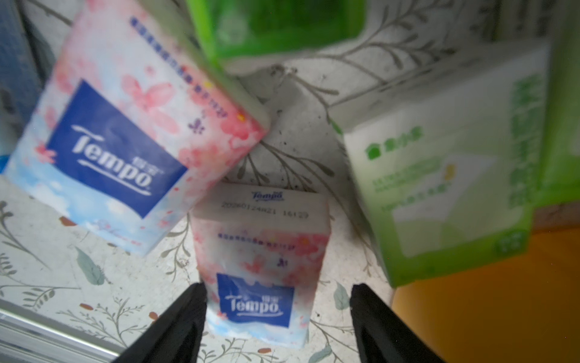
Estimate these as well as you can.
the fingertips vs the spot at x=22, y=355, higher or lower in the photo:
higher
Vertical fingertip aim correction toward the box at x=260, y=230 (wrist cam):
up
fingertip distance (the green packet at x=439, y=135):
85mm
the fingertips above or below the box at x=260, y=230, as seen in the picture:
below
